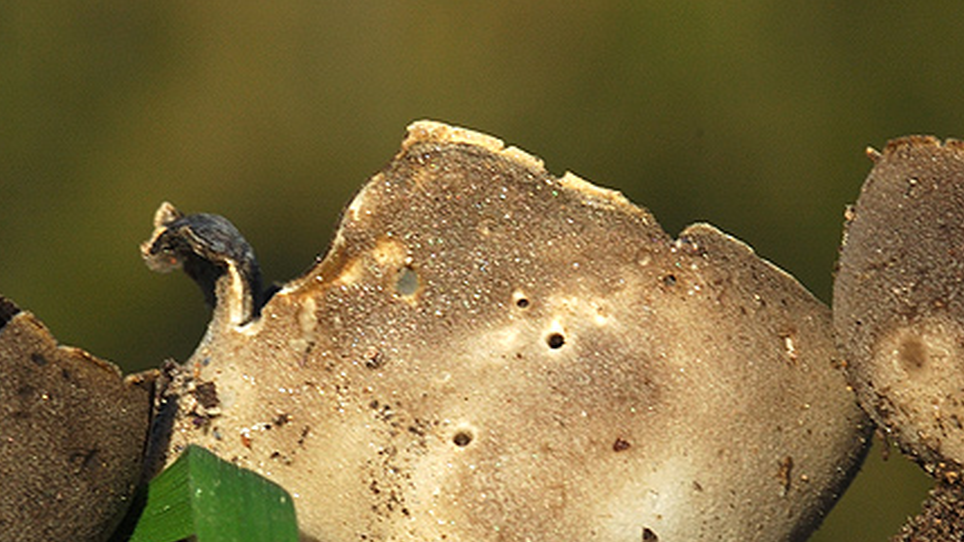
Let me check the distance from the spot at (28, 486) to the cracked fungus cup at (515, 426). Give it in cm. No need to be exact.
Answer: 2 cm
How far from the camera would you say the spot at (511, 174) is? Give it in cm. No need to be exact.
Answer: 9 cm
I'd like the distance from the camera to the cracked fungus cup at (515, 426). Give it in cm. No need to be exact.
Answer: 8 cm
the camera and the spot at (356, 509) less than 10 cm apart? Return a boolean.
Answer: True
